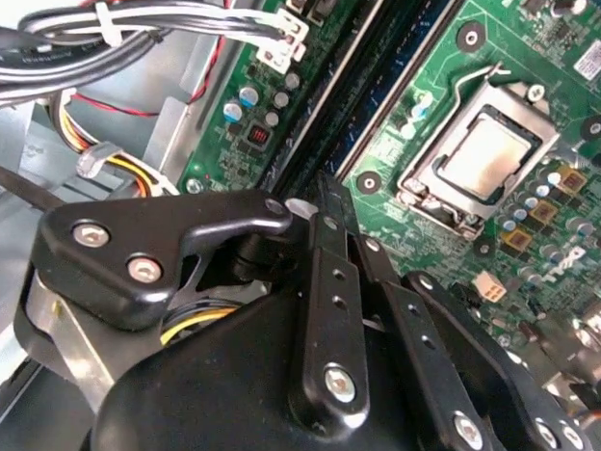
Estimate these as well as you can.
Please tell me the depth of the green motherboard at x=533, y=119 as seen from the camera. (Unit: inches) Maybe 6.6 in.
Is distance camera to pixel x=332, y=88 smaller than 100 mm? no
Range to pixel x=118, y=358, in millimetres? Approximately 67 mm.
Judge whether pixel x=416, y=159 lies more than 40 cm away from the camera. no
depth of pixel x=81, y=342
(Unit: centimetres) It's roughly 6.8 cm from the lens.
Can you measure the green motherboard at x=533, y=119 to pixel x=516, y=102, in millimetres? Estimated: 12 mm.
